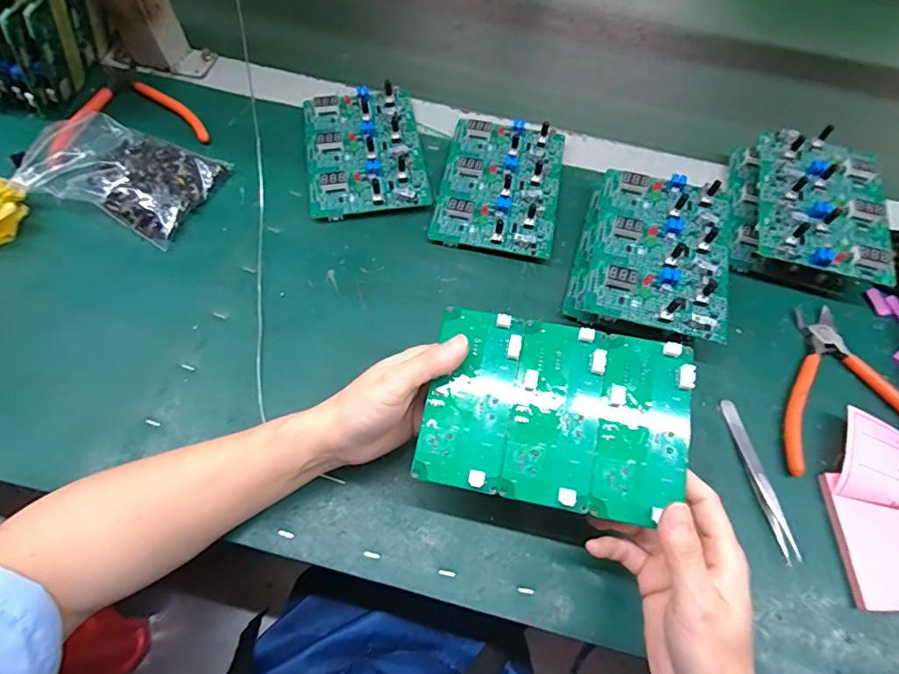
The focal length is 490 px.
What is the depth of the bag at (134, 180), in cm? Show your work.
Edge pixels: (34, 140), (198, 207)
Physical size across the line of sight: about 15.4 cm
Size in the image = sqrt((198 - 34)^2 + (207 - 140)^2) = 177 px
Depth = focal length * physical size / size in the image = 490 * 15.4 / 177 = 42.6 cm
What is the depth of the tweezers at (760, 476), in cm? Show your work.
Edge pixels: (722, 399), (794, 557)
Physical size across the line of sight: about 12.5 cm
Size in the image = sqrt((794 - 722)^2 + (557 - 399)^2) = 174 px
Depth = focal length * physical size / size in the image = 490 * 12.5 / 174 = 35.2 cm
